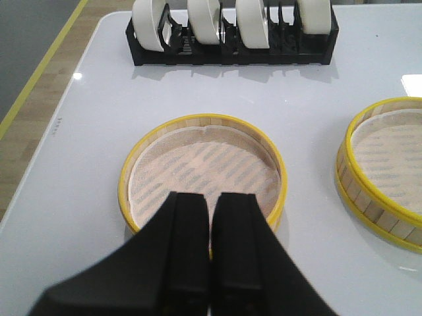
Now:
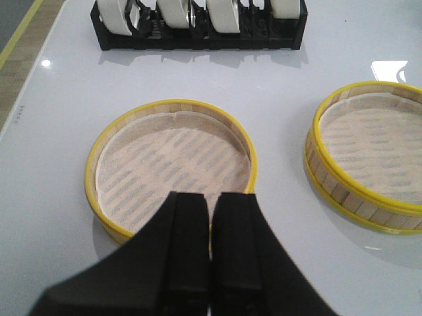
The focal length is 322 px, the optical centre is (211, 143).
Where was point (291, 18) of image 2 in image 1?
[321, 33]
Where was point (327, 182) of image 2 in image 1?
[360, 199]
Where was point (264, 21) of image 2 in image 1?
[293, 36]
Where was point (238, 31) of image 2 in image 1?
[267, 46]
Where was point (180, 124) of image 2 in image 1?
[209, 138]
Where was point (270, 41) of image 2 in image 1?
[299, 56]
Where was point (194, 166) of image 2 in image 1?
[224, 179]
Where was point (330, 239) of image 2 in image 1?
[362, 259]
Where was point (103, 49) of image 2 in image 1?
[136, 65]
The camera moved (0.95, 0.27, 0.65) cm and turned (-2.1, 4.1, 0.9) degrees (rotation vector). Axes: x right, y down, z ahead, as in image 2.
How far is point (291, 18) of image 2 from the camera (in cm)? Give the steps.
Match in image 1: (321, 33)
Lens distortion: small
With the camera's turn undone = (321, 33) rotated by (2.1, -4.1, -0.9) degrees = (295, 21)
Disparity in x = 295 - 291 = 4 px, too small to triangulate
Estimated depth ≈ 61.6 cm
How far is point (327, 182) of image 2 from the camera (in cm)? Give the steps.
Match in image 1: (360, 199)
Lens distortion: small
With the camera's turn undone = (360, 199) rotated by (2.1, -4.1, -0.9) degrees = (333, 183)
Disparity in x = 333 - 327 = 6 px, too small to triangulate
Estimated depth ≈ 42.5 cm
